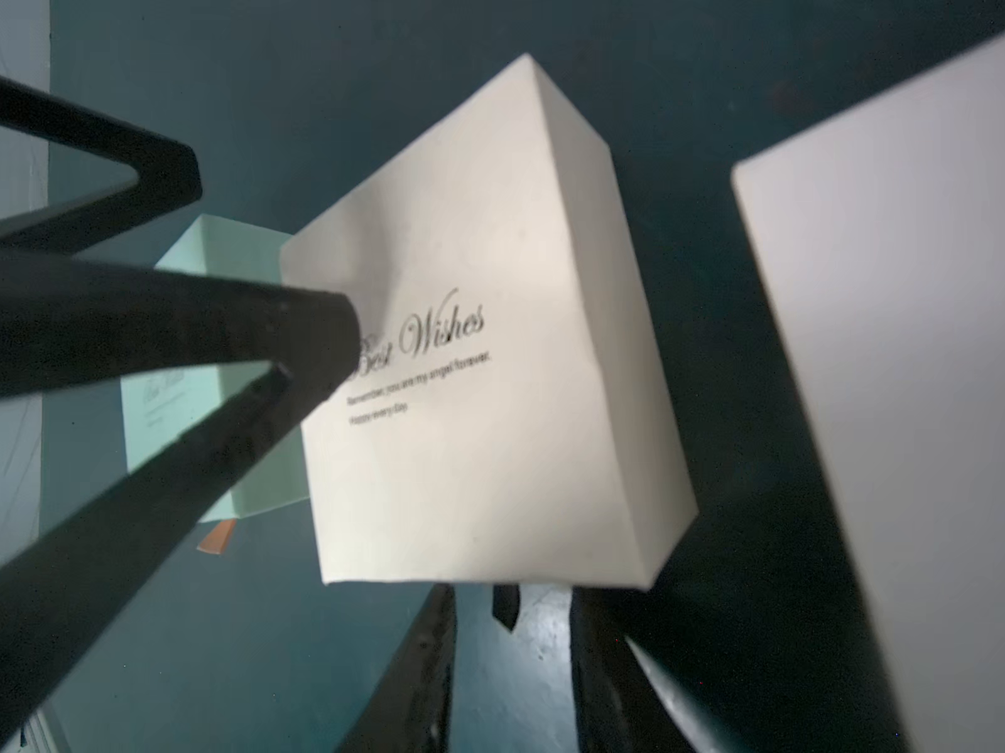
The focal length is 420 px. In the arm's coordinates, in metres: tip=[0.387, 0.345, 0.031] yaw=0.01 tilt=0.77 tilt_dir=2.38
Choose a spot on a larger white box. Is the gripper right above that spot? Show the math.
Larger white box: at (494, 453)
Spot straight below the gripper: (515, 617)
Gap right in the picture ≈ 0.008 m (measured in the arm's xy plane; from this camera angle, the point appears left of the landing spot)
Gap up in the picture ≈ 0.037 m
Picture right, in the arm's axes = (cos(yaw), sin(yaw)) = (cos(0.01), sin(0.01)) = (1.000, 0.010)
Picture up, in the arm's axes = (-sin(yaw), cos(yaw)) = (-0.010, 1.000)
Move = gap right · picture right + gap up · picture up = 0.008 · (1.000, 0.010) + 0.037 · (-0.010, 1.000) = (0.008, 0.037) m
Target = tip + move = (0.387, 0.345) + (0.008, 0.037) = (0.395, 0.382) m
Length of the move = √(0.008² + 0.037²) = 0.038 m
Lined up (within 0.02 m)? 0.038 ≥ 0.02, so no
